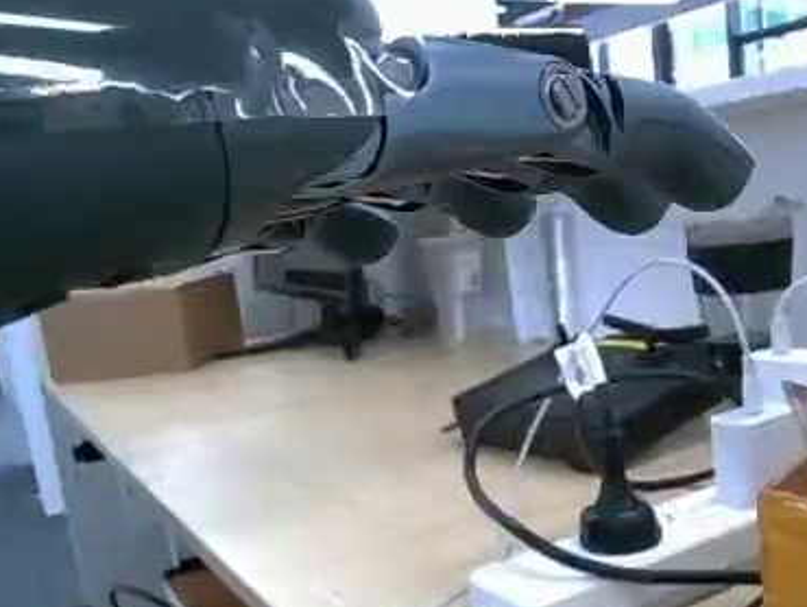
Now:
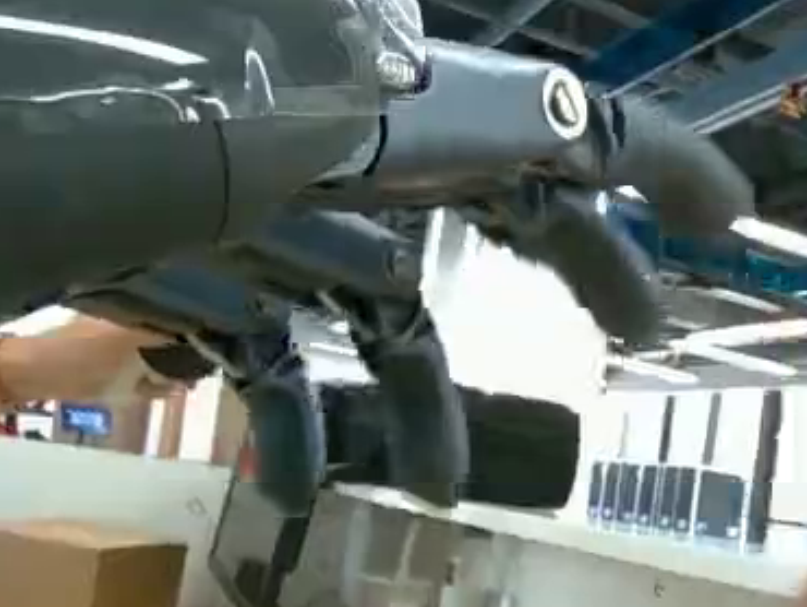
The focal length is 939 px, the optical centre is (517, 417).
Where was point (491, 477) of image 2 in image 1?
hidden
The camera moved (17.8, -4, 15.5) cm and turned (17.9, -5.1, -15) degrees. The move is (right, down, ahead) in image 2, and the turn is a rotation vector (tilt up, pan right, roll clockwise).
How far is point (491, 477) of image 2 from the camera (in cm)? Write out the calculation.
Match in image 1: hidden, so can't triangulate
Estimated depth ≈ 93.2 cm
